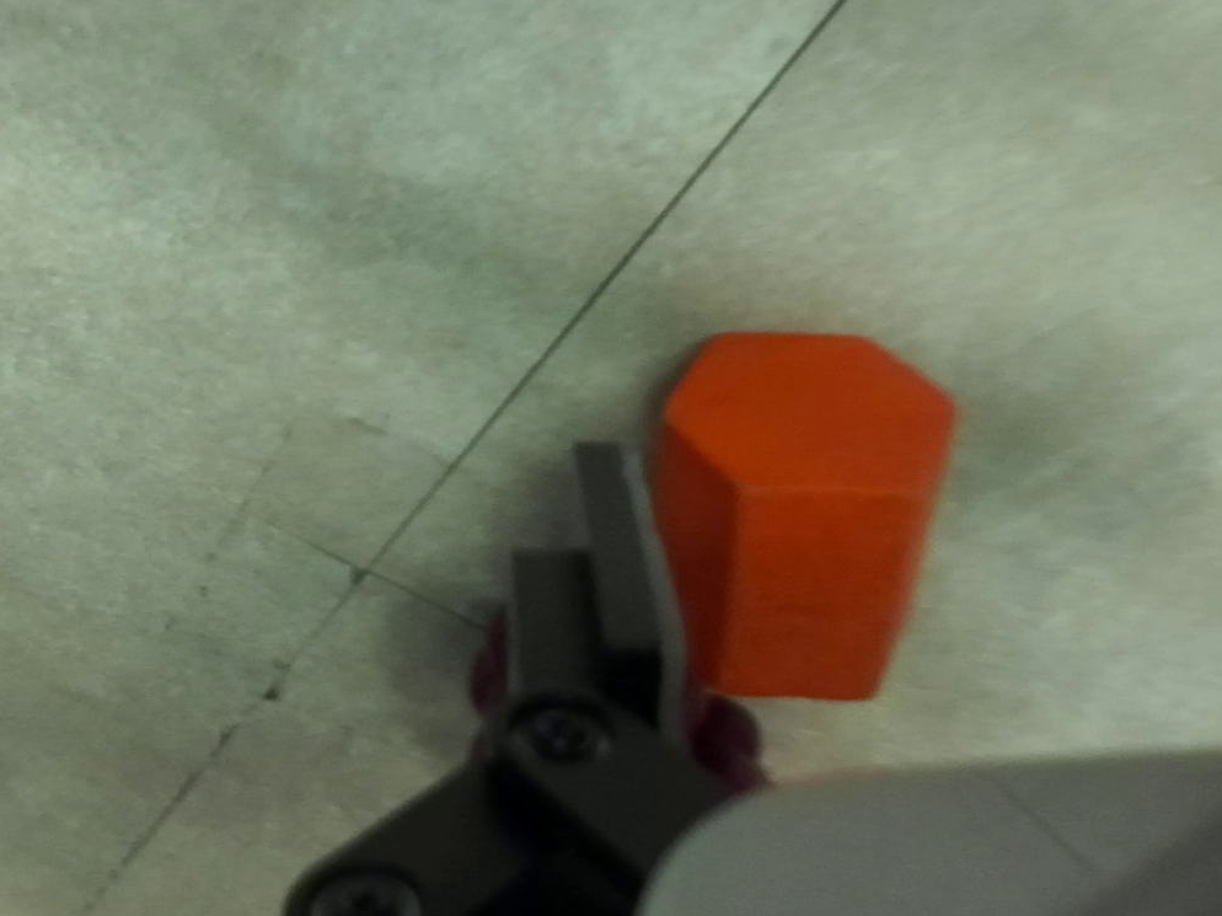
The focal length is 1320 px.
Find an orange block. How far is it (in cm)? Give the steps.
Pixel: (808, 419)
Edges: (766, 695), (821, 334)
Span in the image = sqrt((821 - 766)**2 + (695 - 334)**2) = 365 px
Actual span ~ 5.2 cm
Depth = focal length * actual span / span in the image = 1320 * 5.2 / 365 = 18.8 cm
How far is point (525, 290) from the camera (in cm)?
19.1
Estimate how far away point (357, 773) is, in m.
0.266
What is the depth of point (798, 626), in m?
0.179
